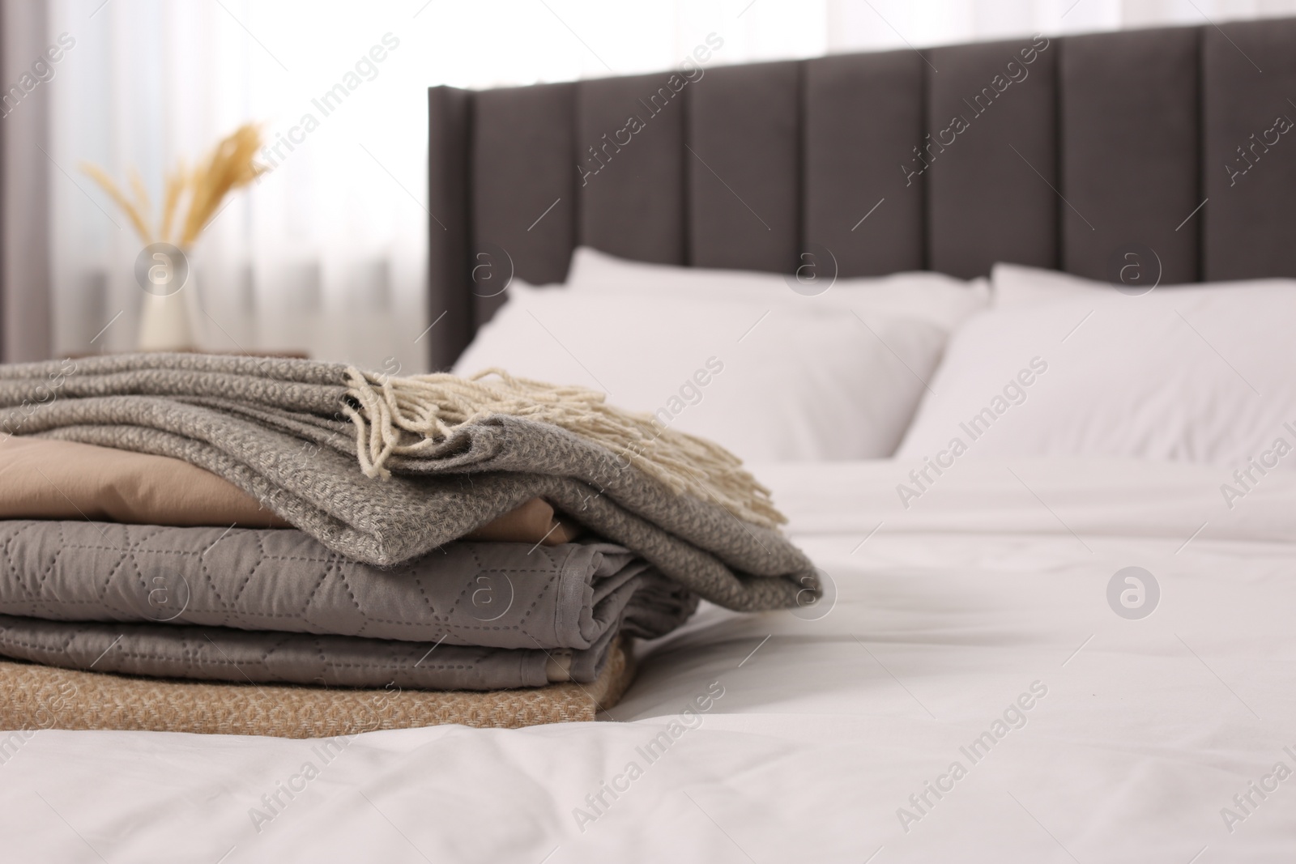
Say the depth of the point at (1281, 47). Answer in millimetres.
2072 mm
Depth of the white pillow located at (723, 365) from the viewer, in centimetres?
188.4 cm
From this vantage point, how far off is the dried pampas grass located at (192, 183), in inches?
97.3 in
